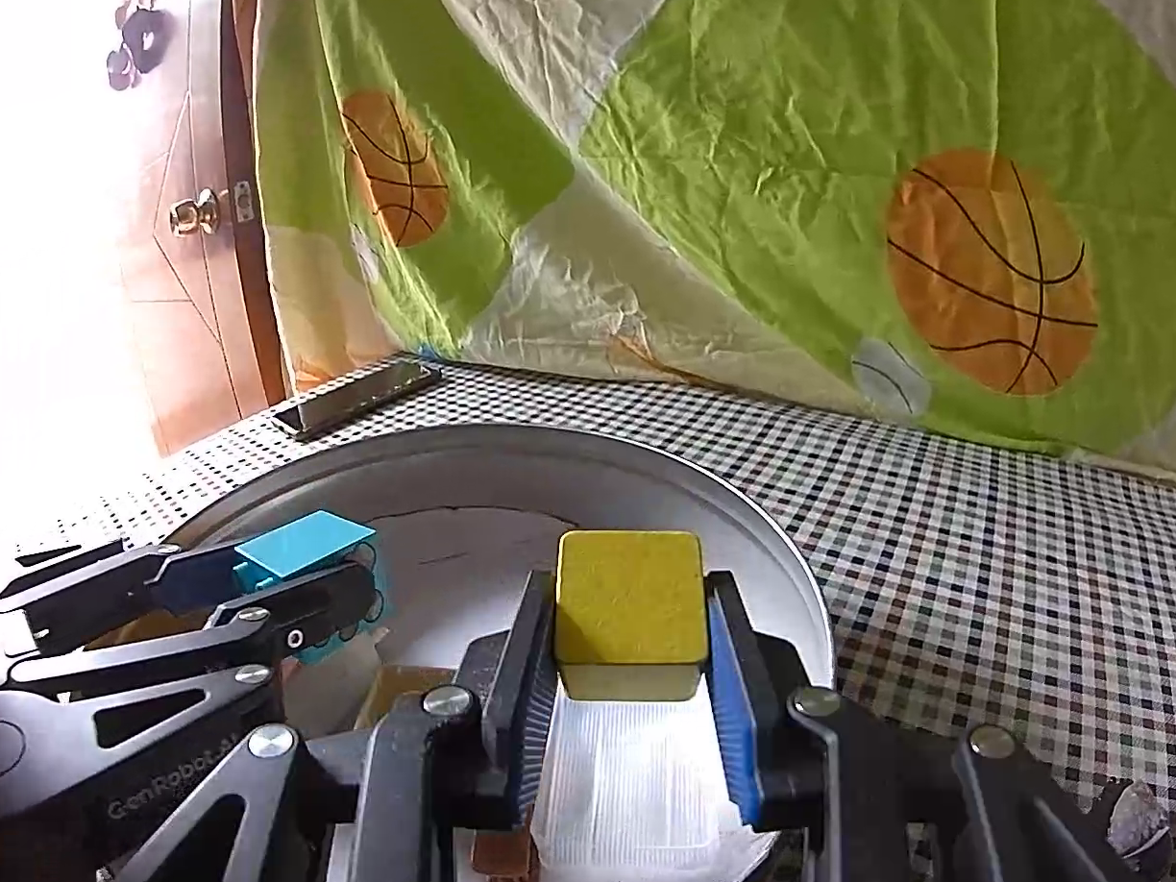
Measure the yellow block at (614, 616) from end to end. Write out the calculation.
Actual size ≈ 2.8 cm
Edges: (554, 616), (706, 616)
Size in the image = 706 - 554 = 152 px
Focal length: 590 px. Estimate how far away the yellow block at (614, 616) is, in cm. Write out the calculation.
Distance from the camera = focal length · actual size / size in the image = 590 · 2.8 / 152 = 10.9 cm
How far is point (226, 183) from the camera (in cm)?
56.9
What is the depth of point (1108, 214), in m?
0.254
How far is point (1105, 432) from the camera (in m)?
0.314
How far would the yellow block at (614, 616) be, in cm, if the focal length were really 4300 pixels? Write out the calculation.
Distance from the camera = focal length · actual size / size in the image = 4300 · 2.8 / 152 = 79.2 cm
